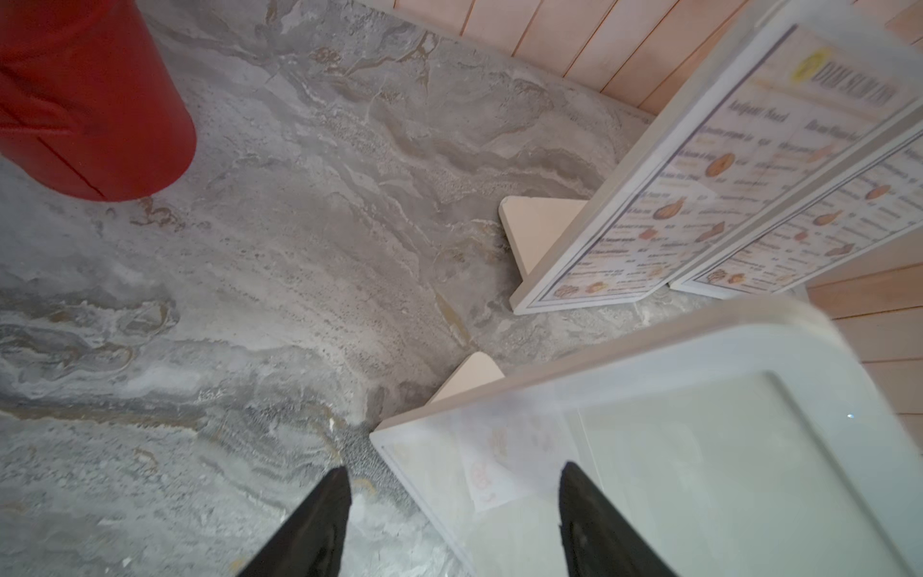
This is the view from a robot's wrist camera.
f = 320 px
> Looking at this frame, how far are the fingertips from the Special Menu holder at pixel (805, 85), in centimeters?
21.7
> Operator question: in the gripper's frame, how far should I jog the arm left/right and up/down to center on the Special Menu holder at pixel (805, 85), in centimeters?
15.9 right and 10.1 up
